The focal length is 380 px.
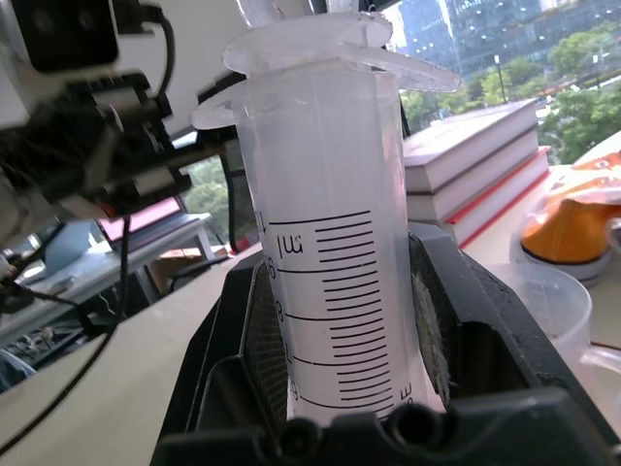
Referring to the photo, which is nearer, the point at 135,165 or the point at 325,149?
the point at 325,149

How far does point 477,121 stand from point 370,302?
51.2 cm

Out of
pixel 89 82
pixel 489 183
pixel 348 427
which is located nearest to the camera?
pixel 348 427

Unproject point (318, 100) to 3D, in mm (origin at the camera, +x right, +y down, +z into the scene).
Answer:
(3, -26, 76)

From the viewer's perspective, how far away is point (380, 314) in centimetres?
8.6

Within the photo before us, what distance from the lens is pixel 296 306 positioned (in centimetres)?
8.7

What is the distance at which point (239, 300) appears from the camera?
80 mm

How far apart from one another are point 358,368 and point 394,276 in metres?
0.02

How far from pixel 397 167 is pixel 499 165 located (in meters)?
0.49

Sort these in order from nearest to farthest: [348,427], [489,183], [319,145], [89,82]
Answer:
[348,427] → [319,145] → [89,82] → [489,183]

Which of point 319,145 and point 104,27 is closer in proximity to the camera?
point 319,145

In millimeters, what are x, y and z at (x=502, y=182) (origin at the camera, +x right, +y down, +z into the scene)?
(265, -67, 519)

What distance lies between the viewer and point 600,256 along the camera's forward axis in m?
0.29

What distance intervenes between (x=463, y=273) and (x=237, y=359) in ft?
0.15

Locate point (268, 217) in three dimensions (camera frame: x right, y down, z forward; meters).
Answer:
(-0.008, -0.003, 0.087)

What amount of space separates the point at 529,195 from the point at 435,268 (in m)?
0.57

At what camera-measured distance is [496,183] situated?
51.7 centimetres

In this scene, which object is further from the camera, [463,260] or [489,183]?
[489,183]

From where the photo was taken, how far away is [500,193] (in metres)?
0.52

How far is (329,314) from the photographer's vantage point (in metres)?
0.09

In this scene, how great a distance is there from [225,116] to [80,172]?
0.09 meters

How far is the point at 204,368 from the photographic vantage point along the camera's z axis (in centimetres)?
6.3

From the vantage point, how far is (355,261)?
3.22 inches
